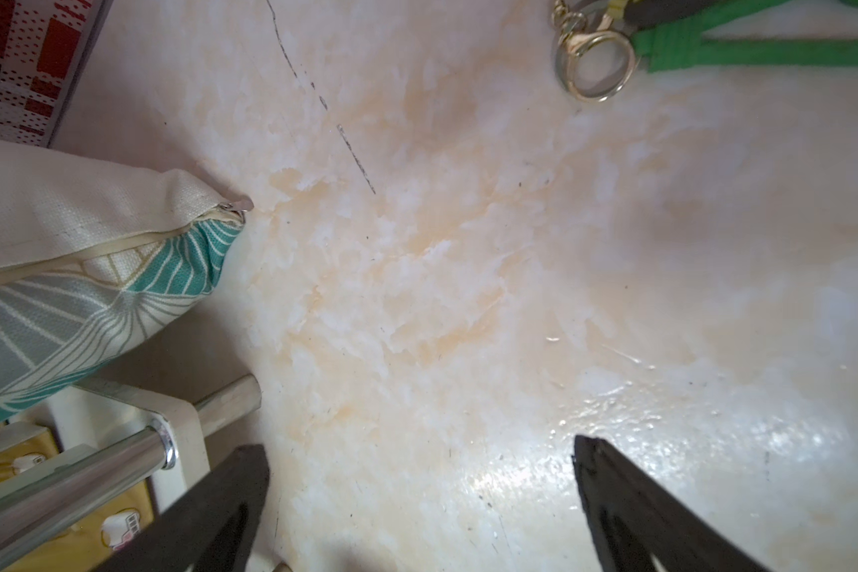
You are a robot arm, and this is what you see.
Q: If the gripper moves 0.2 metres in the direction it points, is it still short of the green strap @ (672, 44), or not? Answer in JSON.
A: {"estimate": false}
